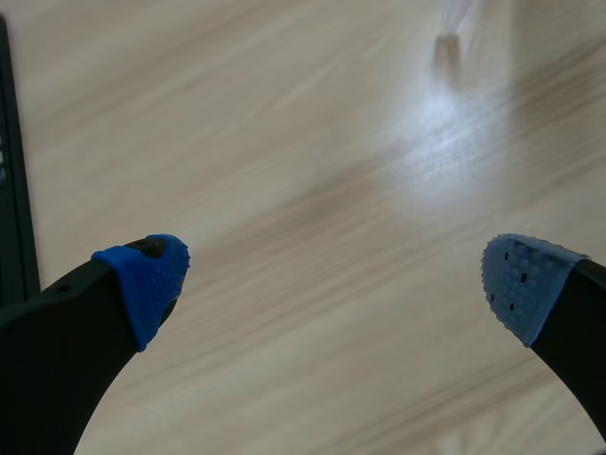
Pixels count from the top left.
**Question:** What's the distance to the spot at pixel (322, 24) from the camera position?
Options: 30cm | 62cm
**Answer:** 30cm

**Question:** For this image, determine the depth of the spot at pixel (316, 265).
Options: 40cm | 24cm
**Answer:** 24cm

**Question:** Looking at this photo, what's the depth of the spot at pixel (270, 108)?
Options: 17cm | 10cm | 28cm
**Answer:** 28cm

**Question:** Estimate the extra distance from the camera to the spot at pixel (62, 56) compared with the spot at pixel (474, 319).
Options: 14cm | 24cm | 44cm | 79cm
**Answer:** 14cm

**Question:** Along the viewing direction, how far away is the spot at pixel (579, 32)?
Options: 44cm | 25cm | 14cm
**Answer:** 25cm

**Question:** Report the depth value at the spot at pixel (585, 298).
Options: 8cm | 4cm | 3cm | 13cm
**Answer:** 8cm

